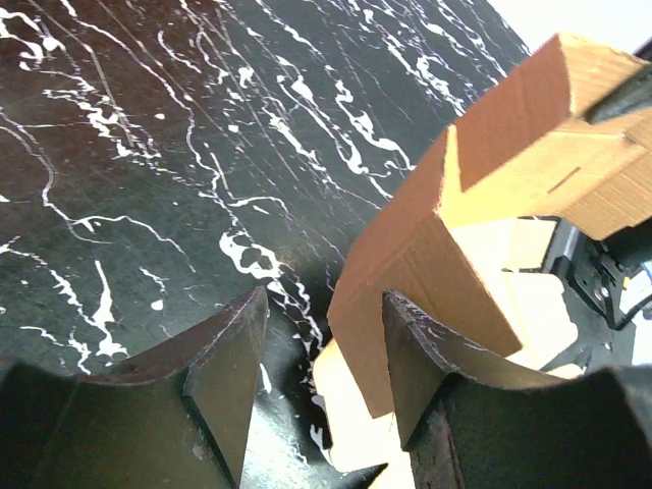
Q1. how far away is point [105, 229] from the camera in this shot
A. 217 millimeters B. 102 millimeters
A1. A

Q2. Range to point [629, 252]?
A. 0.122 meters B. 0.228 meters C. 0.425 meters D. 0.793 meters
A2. C

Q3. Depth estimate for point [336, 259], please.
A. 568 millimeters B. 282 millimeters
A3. B

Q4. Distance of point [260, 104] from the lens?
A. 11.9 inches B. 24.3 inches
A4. A

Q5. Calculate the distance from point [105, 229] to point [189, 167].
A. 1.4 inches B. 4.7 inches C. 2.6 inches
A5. C

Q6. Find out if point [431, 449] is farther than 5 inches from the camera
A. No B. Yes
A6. A

